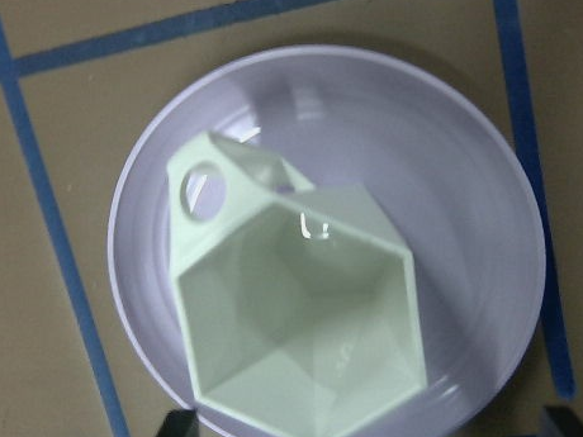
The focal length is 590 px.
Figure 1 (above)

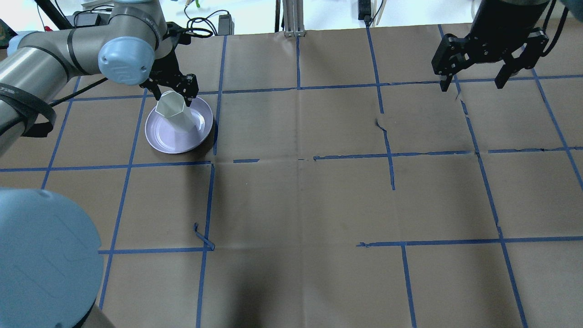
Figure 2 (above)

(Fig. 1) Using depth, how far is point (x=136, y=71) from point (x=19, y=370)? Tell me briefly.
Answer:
Roughly 0.183 metres in a straight line.
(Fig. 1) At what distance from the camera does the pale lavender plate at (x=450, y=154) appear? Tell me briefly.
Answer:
Estimated at 0.258 metres.
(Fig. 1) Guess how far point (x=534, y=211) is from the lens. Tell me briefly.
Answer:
0.244 metres from the camera.
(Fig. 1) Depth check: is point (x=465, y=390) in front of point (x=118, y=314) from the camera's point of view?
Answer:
Yes
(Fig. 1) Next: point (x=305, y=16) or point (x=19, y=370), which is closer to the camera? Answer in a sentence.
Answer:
Point (x=305, y=16) is nearer the lens.
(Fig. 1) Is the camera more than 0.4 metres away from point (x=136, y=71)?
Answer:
No
